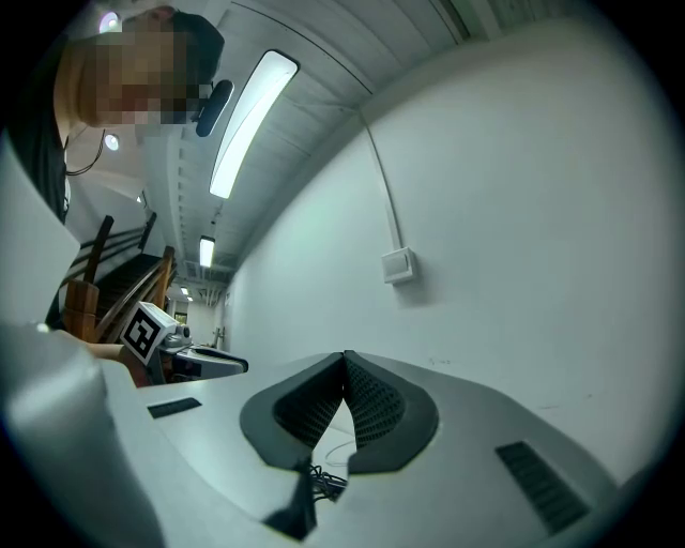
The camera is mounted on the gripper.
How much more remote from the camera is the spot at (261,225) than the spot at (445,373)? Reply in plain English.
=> Depth-wise, the spot at (261,225) exceeds the spot at (445,373) by 160.6 centimetres.
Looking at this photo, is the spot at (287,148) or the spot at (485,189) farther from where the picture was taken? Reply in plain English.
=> Between the spot at (287,148) and the spot at (485,189), the greater distance from the camera belongs to the spot at (287,148).
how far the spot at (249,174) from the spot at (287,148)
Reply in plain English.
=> distance from the spot at (249,174) to the spot at (287,148) is roughly 51.0 centimetres
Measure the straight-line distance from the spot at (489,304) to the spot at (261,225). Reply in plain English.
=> The 3D distance between the spot at (489,304) and the spot at (261,225) comes to 225.6 centimetres.
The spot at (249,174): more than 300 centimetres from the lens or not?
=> No
